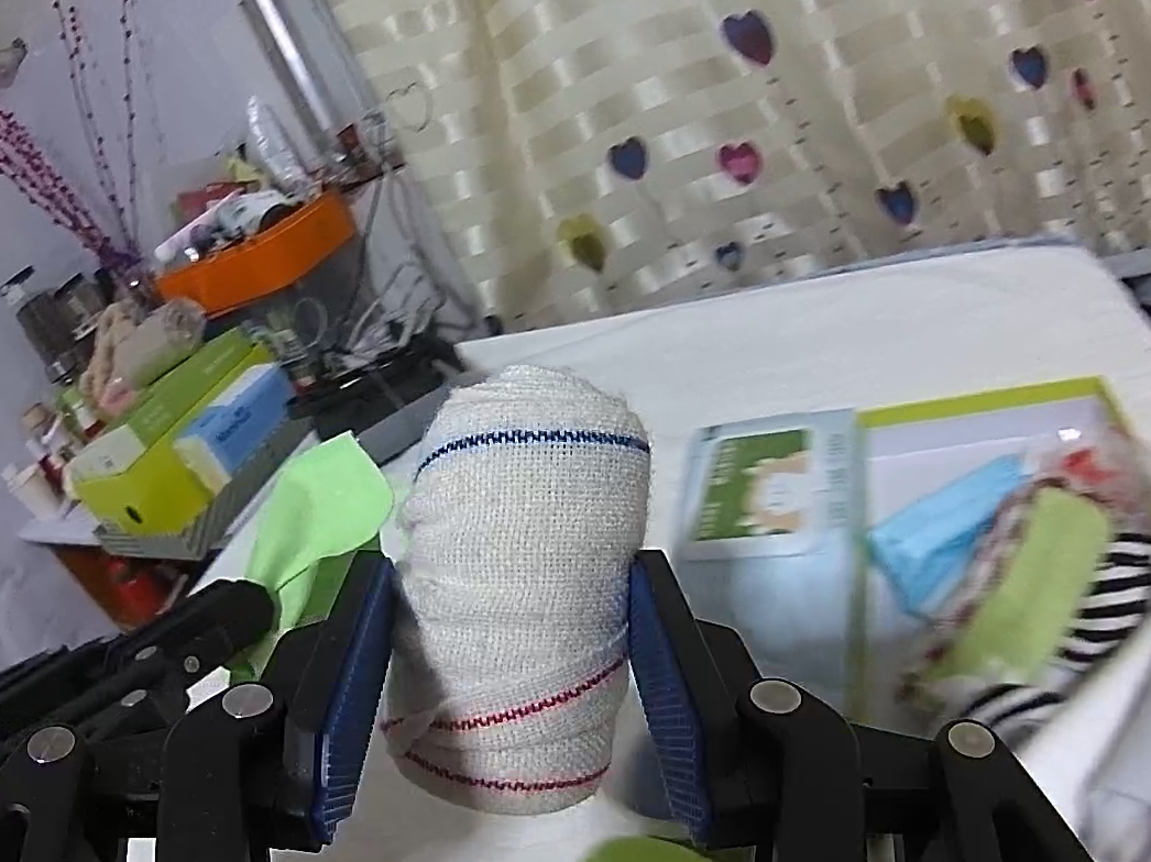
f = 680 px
the white cloth @ (527, 503) camera distance ... 11.2cm
the white cloth @ (527, 503) width (real) ... 3.9cm
